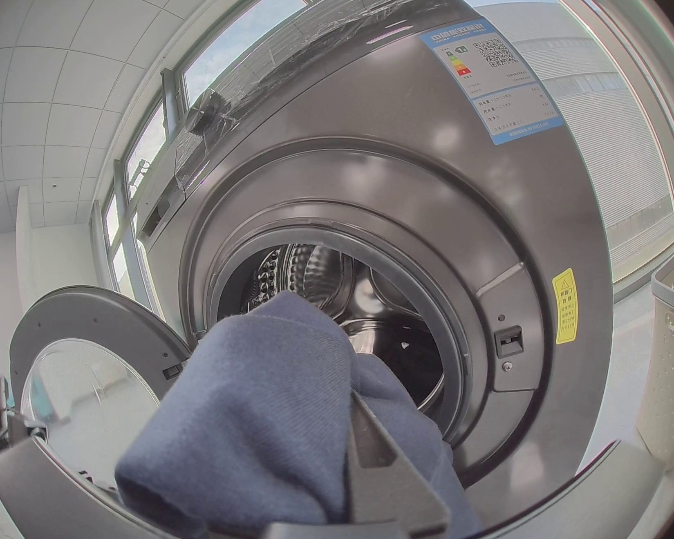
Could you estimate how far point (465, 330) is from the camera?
0.147 metres

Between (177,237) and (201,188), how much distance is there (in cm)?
9.8

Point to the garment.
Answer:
(256, 426)

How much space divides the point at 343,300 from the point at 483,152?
1.365 ft

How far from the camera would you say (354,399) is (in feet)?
0.249

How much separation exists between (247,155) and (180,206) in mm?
146

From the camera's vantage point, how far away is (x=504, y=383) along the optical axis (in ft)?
0.447

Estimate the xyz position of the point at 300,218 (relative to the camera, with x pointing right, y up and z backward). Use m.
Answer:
(-0.033, 0.046, -0.187)

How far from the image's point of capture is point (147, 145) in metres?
1.458

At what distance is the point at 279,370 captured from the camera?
0.211 feet

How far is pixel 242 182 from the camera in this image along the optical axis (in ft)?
0.669

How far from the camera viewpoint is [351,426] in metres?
0.064

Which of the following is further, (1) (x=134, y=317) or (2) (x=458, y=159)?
(1) (x=134, y=317)

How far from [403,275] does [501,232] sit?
3.05 inches

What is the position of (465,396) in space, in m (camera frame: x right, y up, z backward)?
(0.111, -0.106, -0.149)

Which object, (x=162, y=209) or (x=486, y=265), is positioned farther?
(x=162, y=209)

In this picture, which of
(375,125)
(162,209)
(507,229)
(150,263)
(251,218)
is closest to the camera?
(507,229)

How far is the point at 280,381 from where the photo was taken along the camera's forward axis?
0.203ft
